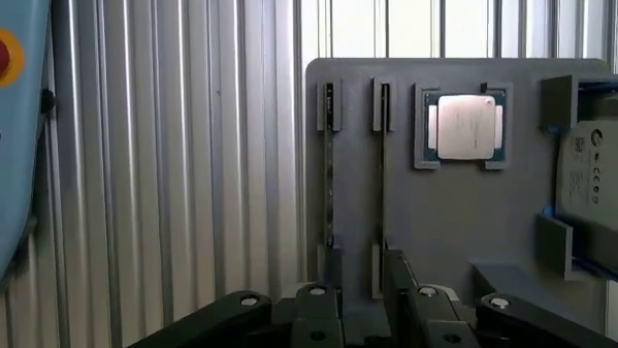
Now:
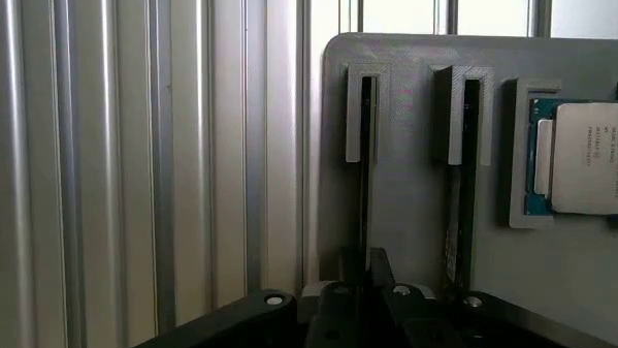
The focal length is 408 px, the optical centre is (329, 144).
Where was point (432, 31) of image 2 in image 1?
[372, 55]
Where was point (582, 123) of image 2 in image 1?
[453, 107]
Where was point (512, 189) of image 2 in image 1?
[415, 146]
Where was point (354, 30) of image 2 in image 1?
[326, 55]
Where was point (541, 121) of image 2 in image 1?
[430, 106]
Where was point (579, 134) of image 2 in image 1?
[451, 113]
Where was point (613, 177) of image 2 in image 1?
[472, 137]
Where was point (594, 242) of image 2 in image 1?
[471, 178]
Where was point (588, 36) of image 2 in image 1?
[466, 56]
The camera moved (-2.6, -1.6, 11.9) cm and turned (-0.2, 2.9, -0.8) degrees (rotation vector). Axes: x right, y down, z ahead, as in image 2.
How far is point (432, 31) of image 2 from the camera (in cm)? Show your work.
In image 1: (372, 55)
Lens distortion: small
Without the rotation = (372, 55) rotated by (0.2, -2.9, 0.8) degrees = (352, 54)
Parallax in x = 352 - 432 = -80 px
Pixels from centre = 352 - 329 = 23 px
Depth = (focal length * move right - pixels from centre * move ahead) / parallax = (408 * (-2.6) - 23 * 11.9) / (-80) = (-1060.8 - 273.7) / (-80) = -1334.5 / (-80) = 16.7 cm
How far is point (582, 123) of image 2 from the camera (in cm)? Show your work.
In image 1: (453, 107)
Lens distortion: small
Without the rotation = (453, 107) rotated by (0.2, -2.9, 0.8) degrees = (431, 108)
Parallax in x = 431 - 582 = -151 px
Pixels from centre = 431 - 329 = 102 px
Depth = (focal length * move right - pixels from centre * move ahead) / parallax = (408 * (-2.6) - 102 * 11.9) / (-151) = (-1060.8 - 1213.8) / (-151) = -2274.6 / (-151) = 15.1 cm
